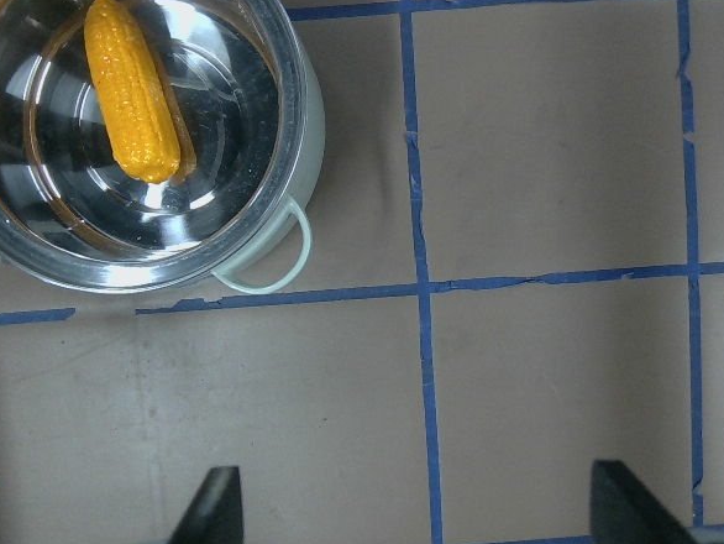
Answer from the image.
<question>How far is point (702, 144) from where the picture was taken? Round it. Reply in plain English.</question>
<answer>The distance between the lens and point (702, 144) is 19in.</answer>
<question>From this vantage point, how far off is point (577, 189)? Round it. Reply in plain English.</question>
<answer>Point (577, 189) lies at roughly 19in from the camera.</answer>
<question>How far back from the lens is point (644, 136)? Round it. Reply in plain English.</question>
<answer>From the viewpoint of this photo, point (644, 136) is 19in away.</answer>
